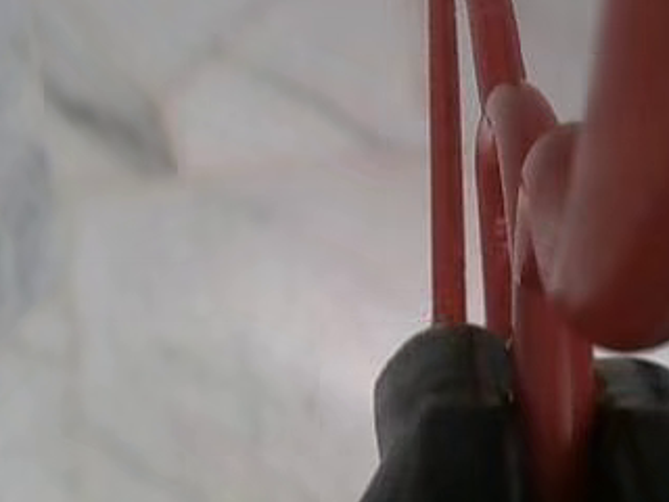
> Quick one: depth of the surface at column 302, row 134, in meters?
about 0.66m
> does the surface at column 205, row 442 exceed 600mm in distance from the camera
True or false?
true
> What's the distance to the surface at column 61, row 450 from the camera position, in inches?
about 31in
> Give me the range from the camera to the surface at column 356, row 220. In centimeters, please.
about 66cm
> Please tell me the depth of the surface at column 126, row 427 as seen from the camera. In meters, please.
about 0.76m
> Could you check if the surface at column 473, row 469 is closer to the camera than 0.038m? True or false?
false
